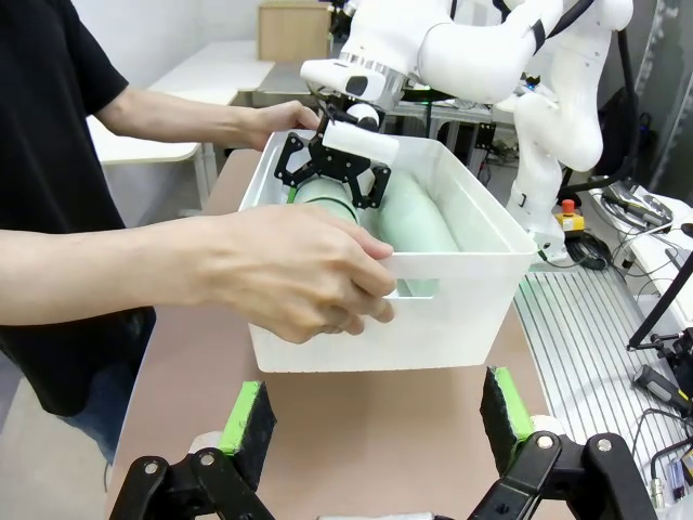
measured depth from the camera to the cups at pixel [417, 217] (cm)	46.0
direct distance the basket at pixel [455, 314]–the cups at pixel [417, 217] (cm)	15.7
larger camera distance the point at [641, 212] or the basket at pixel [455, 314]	point at [641, 212]
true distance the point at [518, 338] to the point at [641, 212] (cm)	79.8
